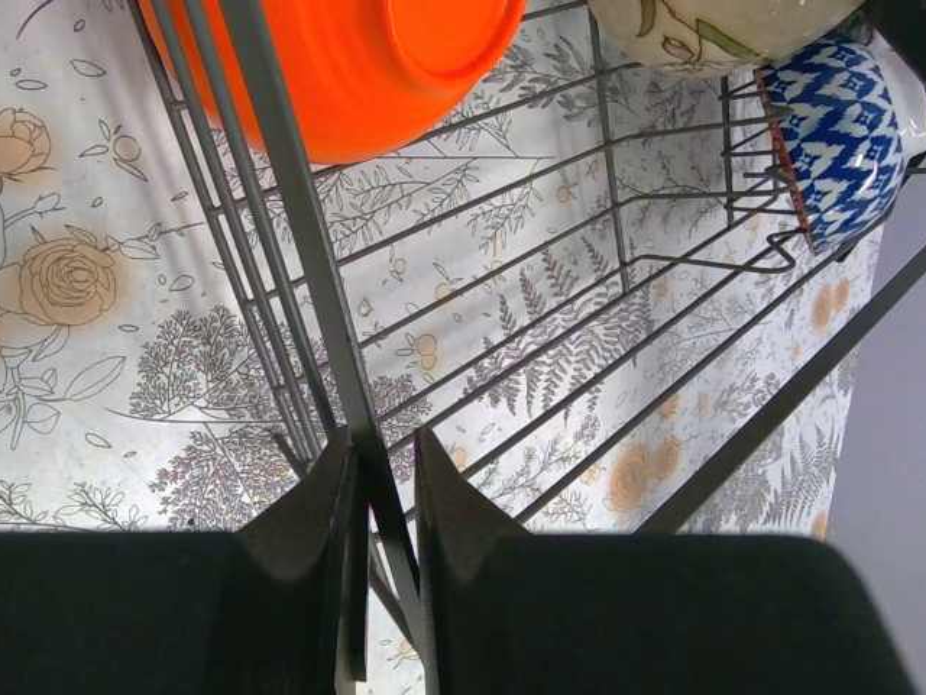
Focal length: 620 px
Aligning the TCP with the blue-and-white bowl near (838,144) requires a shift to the right.
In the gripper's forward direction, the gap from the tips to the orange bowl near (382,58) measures 66 mm.
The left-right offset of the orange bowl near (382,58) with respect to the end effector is 2 mm to the left.
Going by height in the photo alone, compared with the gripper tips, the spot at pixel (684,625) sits lower.
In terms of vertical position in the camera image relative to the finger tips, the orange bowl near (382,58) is further up.
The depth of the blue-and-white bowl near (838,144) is 268 mm.
